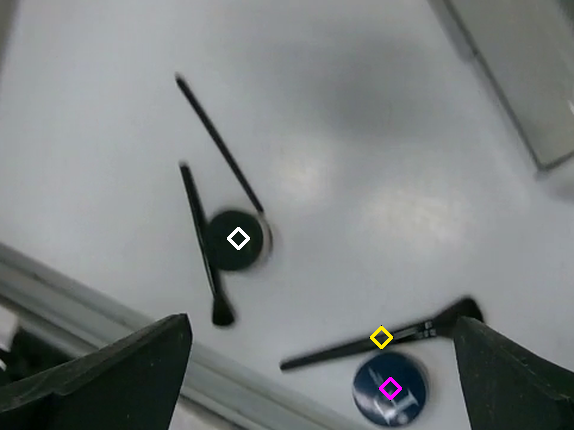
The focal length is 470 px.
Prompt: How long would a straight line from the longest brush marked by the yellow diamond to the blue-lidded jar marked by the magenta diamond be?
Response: about 1.8 inches

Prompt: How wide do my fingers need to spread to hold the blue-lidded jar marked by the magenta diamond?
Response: about 2.5 inches

